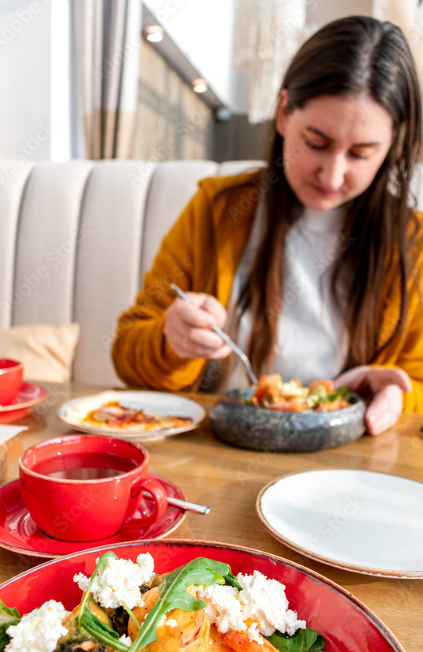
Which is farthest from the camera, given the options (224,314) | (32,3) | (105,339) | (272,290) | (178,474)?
(32,3)

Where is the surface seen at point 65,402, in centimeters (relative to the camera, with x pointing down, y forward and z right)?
(13, 94, -25)

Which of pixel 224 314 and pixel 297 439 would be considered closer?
pixel 297 439

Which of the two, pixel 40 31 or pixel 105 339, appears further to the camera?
pixel 40 31

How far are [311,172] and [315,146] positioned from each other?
6cm

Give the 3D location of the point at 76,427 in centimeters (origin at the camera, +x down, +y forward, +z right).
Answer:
(15, 81, -20)

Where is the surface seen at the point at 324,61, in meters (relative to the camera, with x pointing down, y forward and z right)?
(-0.55, 1.13, 0.23)

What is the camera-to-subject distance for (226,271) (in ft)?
4.61

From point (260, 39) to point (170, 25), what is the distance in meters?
0.84

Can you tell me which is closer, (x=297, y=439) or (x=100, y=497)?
(x=100, y=497)

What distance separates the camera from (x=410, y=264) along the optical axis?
1.31m

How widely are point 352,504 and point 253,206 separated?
39.7 inches

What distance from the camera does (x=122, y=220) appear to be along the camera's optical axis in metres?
1.80

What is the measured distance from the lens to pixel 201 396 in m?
1.06

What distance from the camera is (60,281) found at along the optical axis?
1.82 metres

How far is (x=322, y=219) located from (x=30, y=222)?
3.27ft

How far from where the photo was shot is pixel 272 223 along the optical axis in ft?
4.58

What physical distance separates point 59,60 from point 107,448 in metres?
3.14

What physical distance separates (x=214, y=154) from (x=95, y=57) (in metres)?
4.52

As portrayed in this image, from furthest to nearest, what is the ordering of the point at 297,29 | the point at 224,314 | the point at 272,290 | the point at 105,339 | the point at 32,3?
the point at 297,29 > the point at 32,3 > the point at 105,339 > the point at 272,290 > the point at 224,314

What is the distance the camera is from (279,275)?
1366 mm

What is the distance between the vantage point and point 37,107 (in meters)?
3.08

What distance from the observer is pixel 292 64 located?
1.26m
